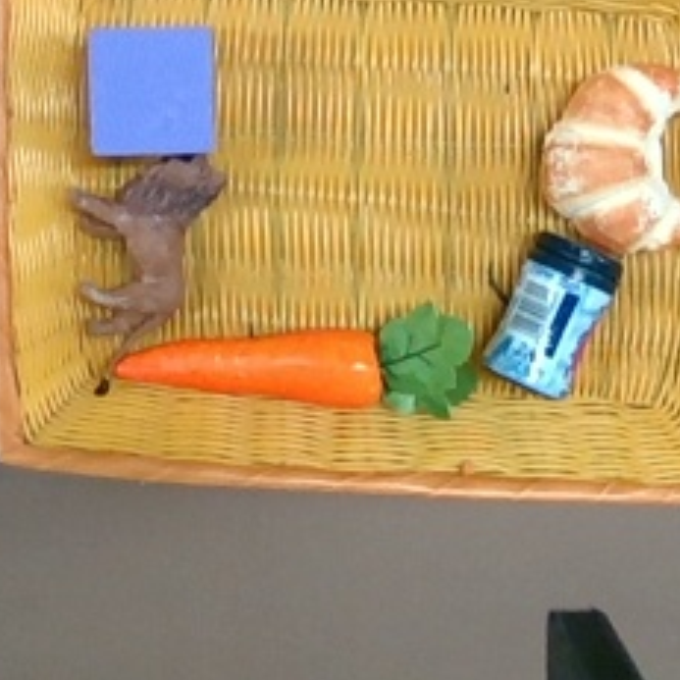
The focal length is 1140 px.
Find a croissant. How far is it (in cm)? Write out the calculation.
Pixel: (601, 160)
Edge pixels: (614, 69), (627, 251)
Size in the image = √((627 - 614)² + (251 - 69)²) = 182 px
Actual size ≈ 9.2 cm
Distance from the camera = focal length · actual size / size in the image = 1140 · 9.2 / 182 = 57.6 cm
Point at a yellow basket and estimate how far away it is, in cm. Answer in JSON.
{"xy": [407, 48], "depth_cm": 60.7}
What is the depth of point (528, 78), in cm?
60.7
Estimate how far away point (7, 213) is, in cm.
55.2
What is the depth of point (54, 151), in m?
0.581
